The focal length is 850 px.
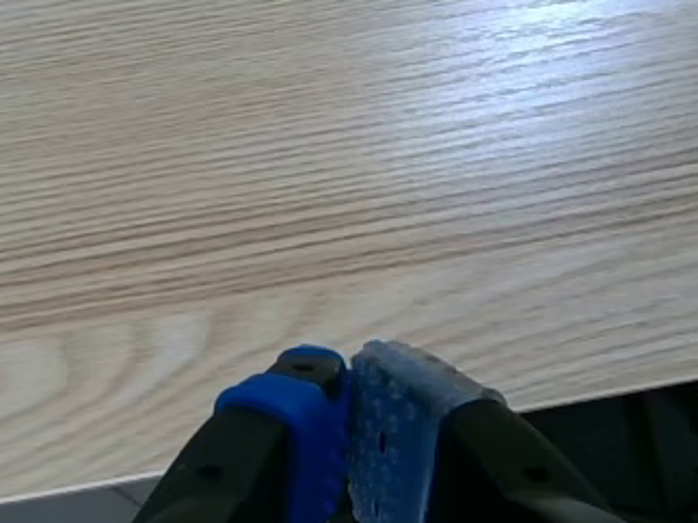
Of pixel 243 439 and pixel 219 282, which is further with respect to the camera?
pixel 219 282

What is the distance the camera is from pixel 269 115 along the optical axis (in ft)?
0.661

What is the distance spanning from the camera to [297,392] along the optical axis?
0.349ft

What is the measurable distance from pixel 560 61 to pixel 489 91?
0.062 ft

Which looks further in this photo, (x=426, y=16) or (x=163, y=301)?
(x=426, y=16)

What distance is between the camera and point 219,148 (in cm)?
19.8

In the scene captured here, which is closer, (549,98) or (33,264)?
(33,264)

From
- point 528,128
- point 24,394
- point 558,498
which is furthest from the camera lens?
point 528,128

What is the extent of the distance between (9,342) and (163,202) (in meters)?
0.047

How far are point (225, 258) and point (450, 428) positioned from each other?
105 millimetres

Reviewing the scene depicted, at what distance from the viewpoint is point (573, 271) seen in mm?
198

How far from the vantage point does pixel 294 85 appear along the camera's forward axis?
0.204m

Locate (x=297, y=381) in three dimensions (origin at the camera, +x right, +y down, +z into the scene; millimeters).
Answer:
(-7, 16, 110)

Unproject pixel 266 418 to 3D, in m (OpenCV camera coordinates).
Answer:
(-0.010, 0.019, 0.100)

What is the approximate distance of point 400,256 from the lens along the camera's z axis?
196mm

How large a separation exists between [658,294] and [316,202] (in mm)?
80

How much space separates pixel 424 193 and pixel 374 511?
9.5 cm

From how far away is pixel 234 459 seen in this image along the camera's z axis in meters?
0.091

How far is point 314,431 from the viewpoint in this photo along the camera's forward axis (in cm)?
10.8

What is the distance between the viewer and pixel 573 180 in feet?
0.668

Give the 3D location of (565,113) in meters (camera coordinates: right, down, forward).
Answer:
(0.050, -0.034, 0.208)

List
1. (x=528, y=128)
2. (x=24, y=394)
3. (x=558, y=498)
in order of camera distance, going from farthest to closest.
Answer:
(x=528, y=128) > (x=24, y=394) > (x=558, y=498)

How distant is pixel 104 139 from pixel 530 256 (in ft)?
0.333
